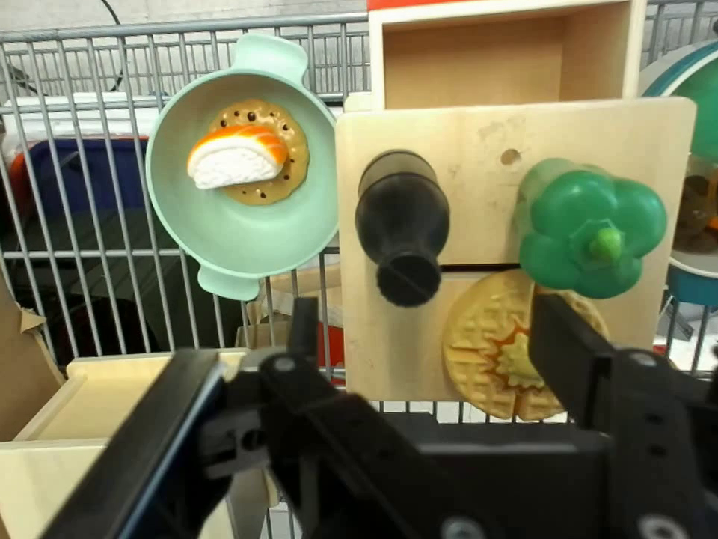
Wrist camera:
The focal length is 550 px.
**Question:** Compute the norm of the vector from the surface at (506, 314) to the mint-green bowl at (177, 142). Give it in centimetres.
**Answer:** 21.0 cm

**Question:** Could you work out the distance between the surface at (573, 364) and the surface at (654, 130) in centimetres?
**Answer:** 14.0 cm

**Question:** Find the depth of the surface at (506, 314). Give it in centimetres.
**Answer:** 24.5 cm

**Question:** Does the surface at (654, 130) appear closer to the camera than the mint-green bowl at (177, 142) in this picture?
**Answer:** yes

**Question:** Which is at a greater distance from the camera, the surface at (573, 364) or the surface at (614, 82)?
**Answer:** the surface at (614, 82)

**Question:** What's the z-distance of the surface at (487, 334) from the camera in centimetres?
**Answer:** 24.8 cm

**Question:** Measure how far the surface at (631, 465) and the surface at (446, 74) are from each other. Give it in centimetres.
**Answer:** 27.7 cm

